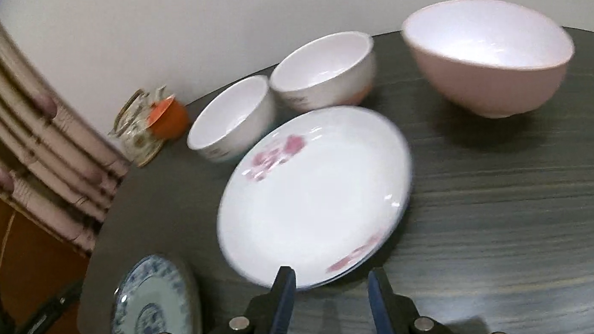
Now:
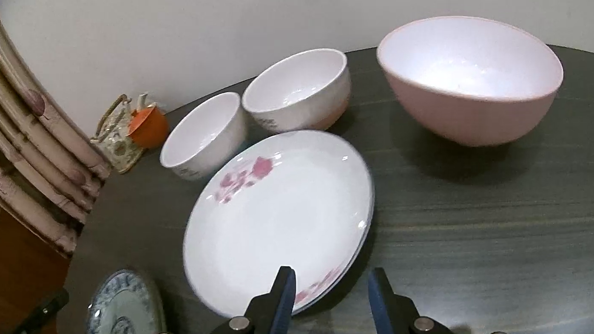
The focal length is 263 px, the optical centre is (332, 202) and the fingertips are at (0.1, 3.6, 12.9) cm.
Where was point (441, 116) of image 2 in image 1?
[468, 87]
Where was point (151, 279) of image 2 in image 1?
[182, 261]
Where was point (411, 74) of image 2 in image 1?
[439, 48]
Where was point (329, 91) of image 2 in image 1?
[358, 70]
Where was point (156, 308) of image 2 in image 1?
[188, 290]
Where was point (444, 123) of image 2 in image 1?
[470, 93]
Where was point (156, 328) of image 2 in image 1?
[189, 310]
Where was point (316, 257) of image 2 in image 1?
[353, 227]
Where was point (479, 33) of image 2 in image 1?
[497, 14]
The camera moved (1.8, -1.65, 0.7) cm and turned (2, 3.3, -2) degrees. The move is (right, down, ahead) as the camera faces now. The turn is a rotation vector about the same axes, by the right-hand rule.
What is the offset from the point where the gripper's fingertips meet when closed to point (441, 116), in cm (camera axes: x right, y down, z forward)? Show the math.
In image 1: (468, 87)
Lens distortion: too large to triangulate
Depth by eye ≈ 15.4 cm
Right of the camera ≈ 7.1 cm
Down from the camera ≈ -5.6 cm
From the fingertips = (right, down, depth) - fingertips = (7.1, -5.6, 15.4) - (0.1, 3.6, 12.9) = (7.0, -9.2, 2.5) cm
If I closed now, would that point be between the fingertips? no
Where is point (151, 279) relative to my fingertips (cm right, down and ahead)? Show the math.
In image 1: (182, 261)
Lens distortion: too large to triangulate
Depth by eye ≈ 21.4 cm
Right of the camera ≈ -18.6 cm
Down from the camera ≈ 7.9 cm
From the fingertips = (right, down, depth) - fingertips = (-18.6, 7.9, 21.4) - (0.1, 3.6, 12.9) = (-18.7, 4.3, 8.5) cm
If I closed now, would that point be between the fingertips? no
